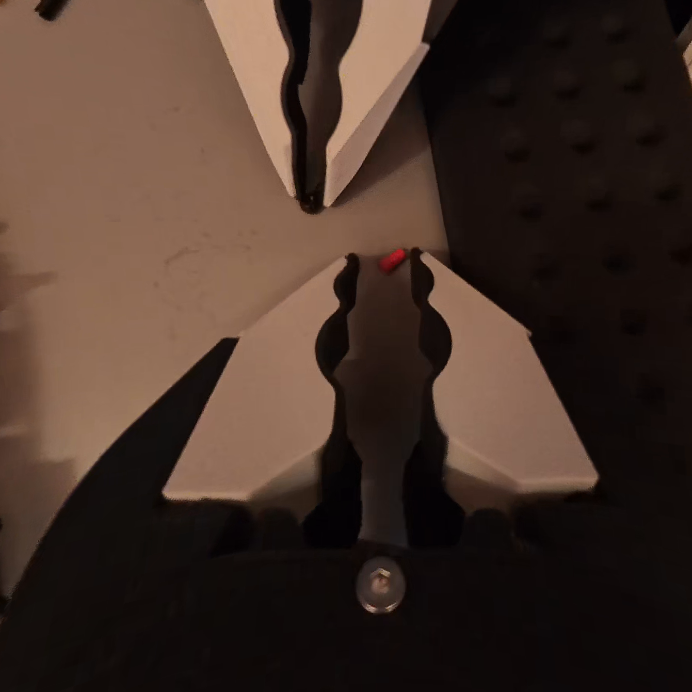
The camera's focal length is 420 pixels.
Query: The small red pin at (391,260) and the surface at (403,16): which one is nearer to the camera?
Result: The surface at (403,16)
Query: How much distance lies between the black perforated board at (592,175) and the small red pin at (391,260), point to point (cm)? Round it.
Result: 8 cm
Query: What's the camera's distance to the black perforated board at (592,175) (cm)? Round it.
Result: 13 cm
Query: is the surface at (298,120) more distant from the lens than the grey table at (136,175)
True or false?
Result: False
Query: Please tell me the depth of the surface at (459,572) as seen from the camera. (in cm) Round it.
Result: 5 cm
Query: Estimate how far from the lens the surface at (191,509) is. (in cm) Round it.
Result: 7 cm
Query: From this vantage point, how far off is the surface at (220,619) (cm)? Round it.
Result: 5 cm
